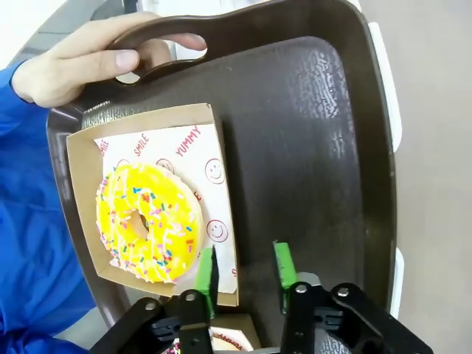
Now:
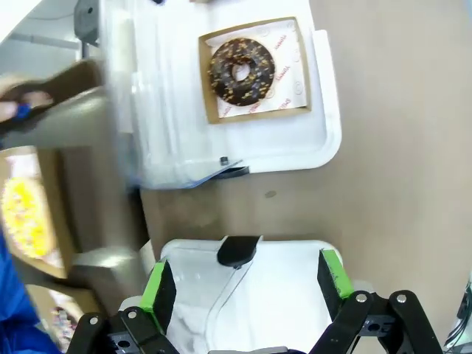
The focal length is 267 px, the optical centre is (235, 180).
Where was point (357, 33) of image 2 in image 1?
[404, 29]
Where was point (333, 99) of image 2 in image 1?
[392, 94]
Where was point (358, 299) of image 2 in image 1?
on the gripper
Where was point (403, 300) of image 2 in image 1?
on the gripper
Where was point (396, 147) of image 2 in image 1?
[449, 142]
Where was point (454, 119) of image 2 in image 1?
out of view
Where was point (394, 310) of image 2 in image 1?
on the gripper
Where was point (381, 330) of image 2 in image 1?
on the gripper
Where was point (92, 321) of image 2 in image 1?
on the gripper
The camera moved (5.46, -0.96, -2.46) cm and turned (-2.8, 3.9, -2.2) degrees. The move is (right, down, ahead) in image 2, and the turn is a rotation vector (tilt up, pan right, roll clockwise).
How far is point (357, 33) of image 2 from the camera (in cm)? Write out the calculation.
In image 1: (404, 29)
Lens distortion: too large to triangulate
Depth by eye ≈ 30.3 cm
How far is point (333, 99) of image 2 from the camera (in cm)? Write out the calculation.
In image 1: (392, 94)
Lens distortion: too large to triangulate
Depth by eye ≈ 31.1 cm
